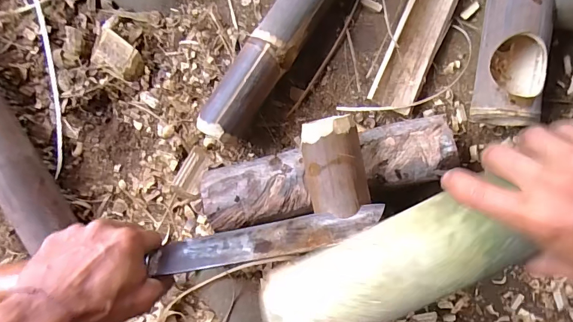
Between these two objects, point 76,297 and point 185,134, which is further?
point 185,134

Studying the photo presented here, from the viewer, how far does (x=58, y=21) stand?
0.469 meters

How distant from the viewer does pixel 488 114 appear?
1.258 ft

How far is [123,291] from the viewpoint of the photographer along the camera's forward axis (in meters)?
0.318

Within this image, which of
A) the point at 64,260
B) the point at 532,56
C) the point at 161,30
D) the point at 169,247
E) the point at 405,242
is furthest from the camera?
the point at 161,30

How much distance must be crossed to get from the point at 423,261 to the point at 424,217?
34 millimetres

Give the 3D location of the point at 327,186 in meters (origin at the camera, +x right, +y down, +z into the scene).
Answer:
(0.040, 0.024, 0.362)

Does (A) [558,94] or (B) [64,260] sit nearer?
(B) [64,260]

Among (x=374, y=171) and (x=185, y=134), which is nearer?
(x=374, y=171)

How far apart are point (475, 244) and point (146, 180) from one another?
0.367 metres

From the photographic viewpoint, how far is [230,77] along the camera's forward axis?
412mm

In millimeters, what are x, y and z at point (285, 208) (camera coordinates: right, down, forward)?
(1, 51, 414)

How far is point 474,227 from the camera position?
0.256m

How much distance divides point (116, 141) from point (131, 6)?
0.152m

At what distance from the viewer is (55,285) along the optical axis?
30.2cm

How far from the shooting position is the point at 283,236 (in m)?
0.352

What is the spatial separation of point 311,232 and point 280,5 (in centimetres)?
23.3

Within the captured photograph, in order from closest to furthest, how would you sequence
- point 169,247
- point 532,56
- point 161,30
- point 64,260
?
point 64,260 < point 169,247 < point 532,56 < point 161,30

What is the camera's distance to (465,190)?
258 mm

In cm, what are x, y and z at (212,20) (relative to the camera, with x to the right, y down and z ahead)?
(-8.1, -15.9, 45.6)

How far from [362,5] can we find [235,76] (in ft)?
0.553

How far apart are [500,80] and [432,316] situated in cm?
29.0

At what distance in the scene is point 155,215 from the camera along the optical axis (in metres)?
0.478
